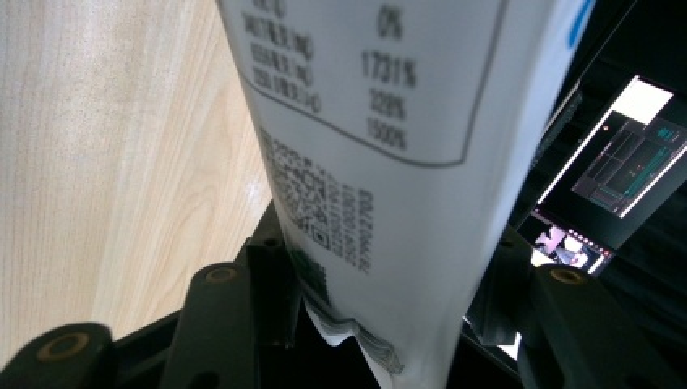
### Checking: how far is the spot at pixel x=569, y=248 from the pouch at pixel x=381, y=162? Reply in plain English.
About 134.3 centimeters.

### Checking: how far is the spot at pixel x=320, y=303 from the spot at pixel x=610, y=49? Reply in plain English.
About 137.8 centimeters.

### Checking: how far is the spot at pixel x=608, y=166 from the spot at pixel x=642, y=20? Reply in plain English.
About 44.0 centimeters.

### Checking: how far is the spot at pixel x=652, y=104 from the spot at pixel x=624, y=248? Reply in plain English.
About 50.6 centimeters.

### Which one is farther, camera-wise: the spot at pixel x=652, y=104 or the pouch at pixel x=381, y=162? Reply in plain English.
The more distant is the spot at pixel x=652, y=104.

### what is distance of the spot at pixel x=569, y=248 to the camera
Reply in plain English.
Approximately 115.4 centimeters.

